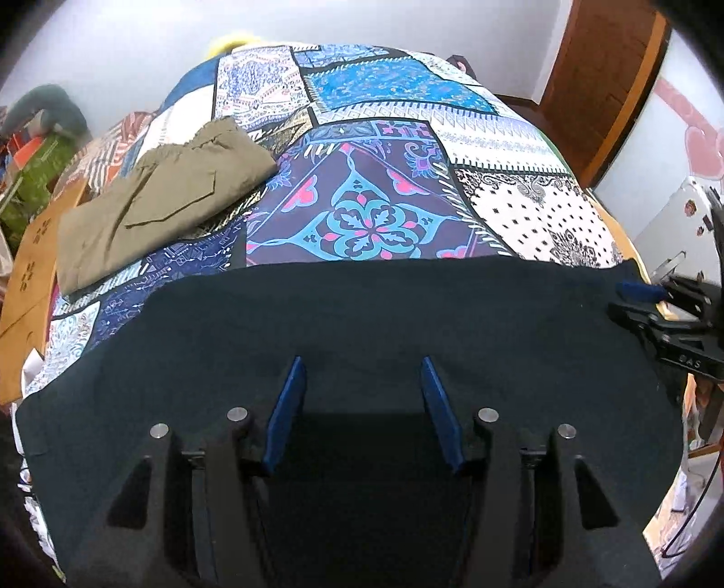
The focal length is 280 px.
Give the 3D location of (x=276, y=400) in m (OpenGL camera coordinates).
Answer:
(-0.030, -0.037, -0.087)

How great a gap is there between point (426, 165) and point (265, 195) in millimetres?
152

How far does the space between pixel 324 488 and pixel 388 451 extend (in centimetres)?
3.3

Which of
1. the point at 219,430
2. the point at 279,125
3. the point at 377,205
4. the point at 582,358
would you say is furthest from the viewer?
the point at 279,125

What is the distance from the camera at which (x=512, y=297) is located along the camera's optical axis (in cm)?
15.8

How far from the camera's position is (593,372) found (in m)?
0.124

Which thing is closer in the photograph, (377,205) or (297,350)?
(297,350)

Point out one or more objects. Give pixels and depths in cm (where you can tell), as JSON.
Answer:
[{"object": "folded olive-khaki garment", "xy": [154, 200], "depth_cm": 23.3}, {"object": "tan cardboard sheet", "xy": [31, 271]}, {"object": "patchwork bedspread", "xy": [383, 190], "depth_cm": 22.5}, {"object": "brown wooden door", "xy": [597, 80]}]

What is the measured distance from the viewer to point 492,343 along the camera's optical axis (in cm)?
13.8

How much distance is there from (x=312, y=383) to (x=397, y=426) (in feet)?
0.145

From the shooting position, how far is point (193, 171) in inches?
9.96

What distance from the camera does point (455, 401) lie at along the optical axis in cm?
8.6

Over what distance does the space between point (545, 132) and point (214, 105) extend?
209.4cm

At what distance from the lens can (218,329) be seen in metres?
0.139

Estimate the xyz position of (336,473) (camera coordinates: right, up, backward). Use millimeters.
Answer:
(-12, -79, -102)

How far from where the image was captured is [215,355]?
0.130m

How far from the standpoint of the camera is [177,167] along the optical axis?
0.837ft

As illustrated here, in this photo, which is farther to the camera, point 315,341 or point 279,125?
point 279,125
